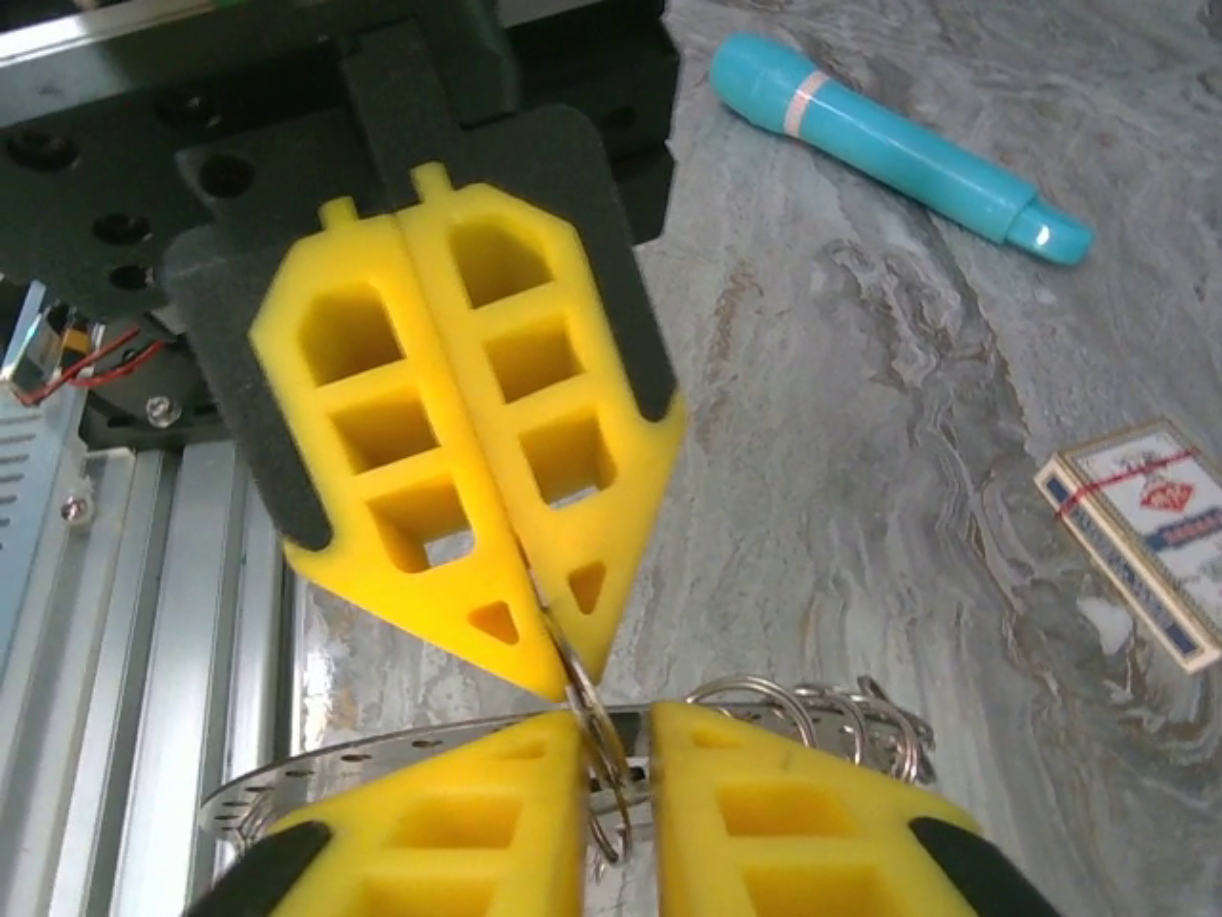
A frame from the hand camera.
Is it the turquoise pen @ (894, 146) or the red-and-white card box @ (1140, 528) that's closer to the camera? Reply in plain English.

When the turquoise pen @ (894, 146) and the red-and-white card box @ (1140, 528) are compared by distance to the camera, the closer is the red-and-white card box.

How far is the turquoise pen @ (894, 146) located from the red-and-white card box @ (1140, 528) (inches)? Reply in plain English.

The turquoise pen @ (894, 146) and the red-and-white card box @ (1140, 528) are 9.3 inches apart.

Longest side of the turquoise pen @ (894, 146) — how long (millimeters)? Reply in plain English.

End to end, the turquoise pen @ (894, 146) spans about 233 millimeters.

